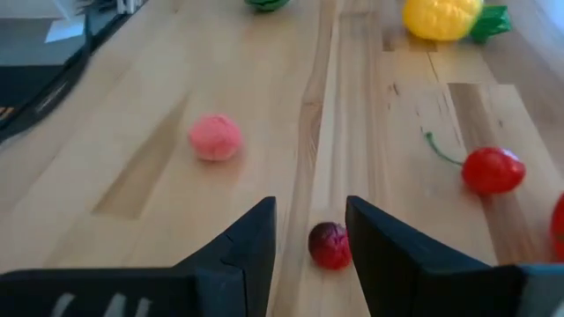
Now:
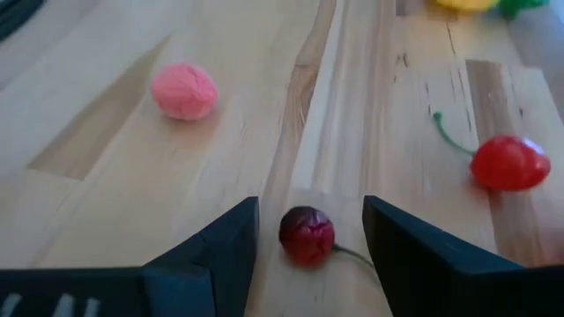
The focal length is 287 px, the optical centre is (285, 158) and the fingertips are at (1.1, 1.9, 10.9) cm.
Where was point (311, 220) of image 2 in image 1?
[334, 233]
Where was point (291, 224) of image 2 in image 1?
[317, 238]
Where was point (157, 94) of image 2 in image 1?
[194, 143]
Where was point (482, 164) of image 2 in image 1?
[470, 172]
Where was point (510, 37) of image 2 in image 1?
[484, 60]
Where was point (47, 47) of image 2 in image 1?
[89, 113]
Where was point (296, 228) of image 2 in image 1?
[322, 241]
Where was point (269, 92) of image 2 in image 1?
[282, 129]
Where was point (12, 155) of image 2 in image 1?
[75, 203]
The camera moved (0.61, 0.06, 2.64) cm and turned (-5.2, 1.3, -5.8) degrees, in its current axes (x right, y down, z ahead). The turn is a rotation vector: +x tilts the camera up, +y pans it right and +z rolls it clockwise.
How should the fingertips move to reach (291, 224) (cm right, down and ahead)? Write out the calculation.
In image 1: (317, 238)
Lens distortion: small
Corrected for the turn = (317, 238) rotated by (5.2, -1.3, 5.8) degrees = (303, 213)
Shift in x = 303 - 291 = 12 px
Pixels from centre = 303 - 285 = 18 px
Depth = (focal length * move right - pixels from centre * move ahead) / shift = (287 * 0.61 - 18 * 2.64) / 12 = (175.07 - 47.52) / 12 = 127.55 / 12 = 10.6 cm
Right of the camera = (x - centre x) * depth / focal length = (291 - 285) * 10.6 / 287 = 0.2 cm
Down from the camera = (y - centre y) * depth / focal length = (224 - 158) * 10.6 / 287 = 2.4 cm
Offset = (right, down, depth) - fingertips = (0.2, 2.4, 10.6) - (1.1, 1.9, 10.9) = (-0.9, 0.5, -0.3) cm
Between the fingers? yes
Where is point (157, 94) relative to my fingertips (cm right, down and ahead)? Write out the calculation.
In image 1: (194, 143)
Lens distortion: small
Corrected for the turn = (194, 143) rotated by (5.2, -1.3, 5.8) degrees = (189, 107)
Shift in x = 189 - 157 = 32 px
Pixels from centre = 189 - 285 = -96 px
Depth = (focal length * move right - pixels from centre * move ahead) / shift = (287 * 0.61 - (-96) * 2.64) / 32 = (175.07 - (-253.44)) / 32 = 428.51 / 32 = 13.4 cm
Right of the camera = (x - centre x) * depth / focal length = (157 - 285) * 13.4 / 287 = -6.0 cm
Down from the camera = (y - centre y) * depth / focal length = (94 - 158) * 13.4 / 287 = -3.0 cm
Offset = (right, down, depth) - fingertips = (-6.0, -3.0, 13.4) - (1.1, 1.9, 10.9) = (-7.1, -4.9, 2.5) cm
Between the fingers? no
